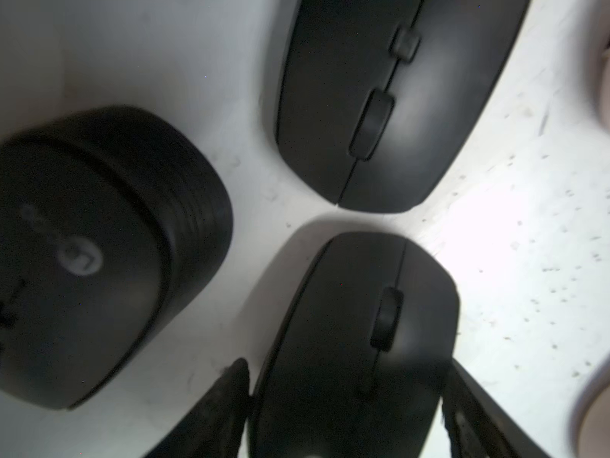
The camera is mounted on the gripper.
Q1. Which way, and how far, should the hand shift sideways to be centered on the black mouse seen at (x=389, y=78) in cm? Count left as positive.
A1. -1.2

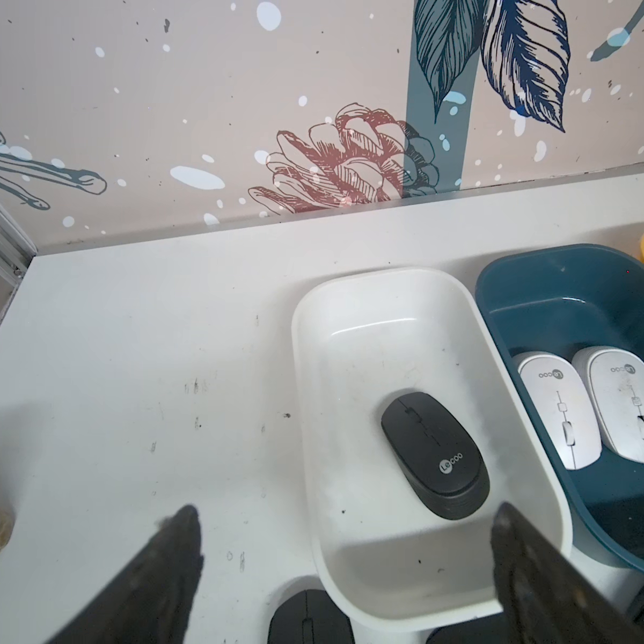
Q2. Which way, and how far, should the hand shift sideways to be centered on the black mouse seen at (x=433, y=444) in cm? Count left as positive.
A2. -7.1

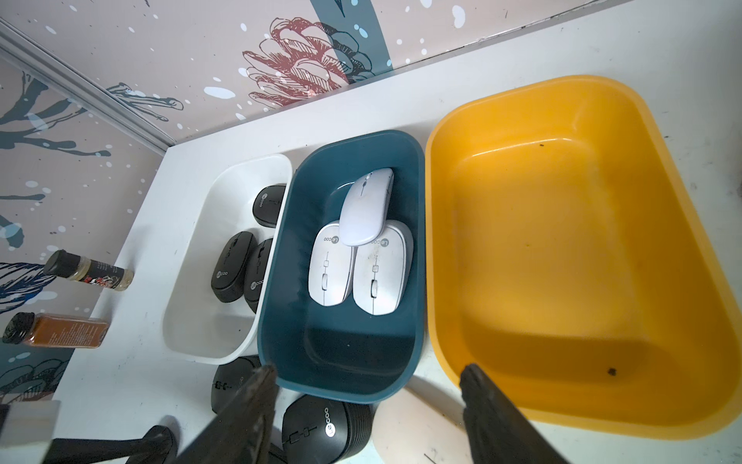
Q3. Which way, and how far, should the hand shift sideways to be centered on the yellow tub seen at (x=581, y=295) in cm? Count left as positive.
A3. -17.6

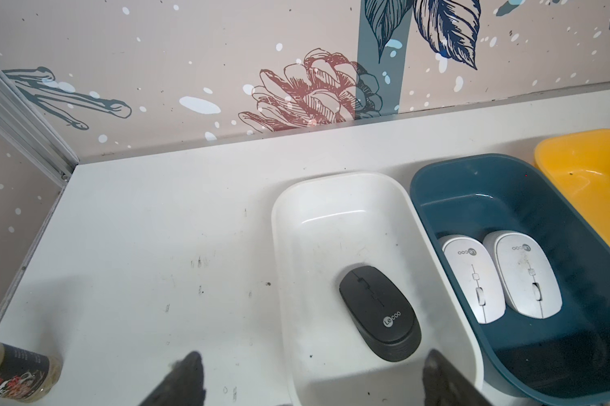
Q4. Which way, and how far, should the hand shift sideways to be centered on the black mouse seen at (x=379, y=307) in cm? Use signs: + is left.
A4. -7.1

